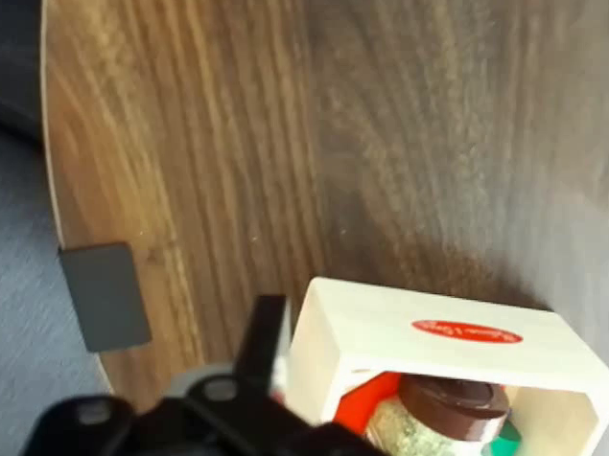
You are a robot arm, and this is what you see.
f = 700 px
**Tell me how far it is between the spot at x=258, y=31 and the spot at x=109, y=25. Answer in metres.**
0.053 metres

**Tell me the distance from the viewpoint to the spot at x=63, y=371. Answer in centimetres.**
104.1 centimetres

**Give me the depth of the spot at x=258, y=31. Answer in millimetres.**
266 millimetres

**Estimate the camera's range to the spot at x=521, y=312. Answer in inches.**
13.5 inches

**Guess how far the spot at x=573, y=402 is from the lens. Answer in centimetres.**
32.2 centimetres

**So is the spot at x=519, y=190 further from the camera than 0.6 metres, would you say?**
No

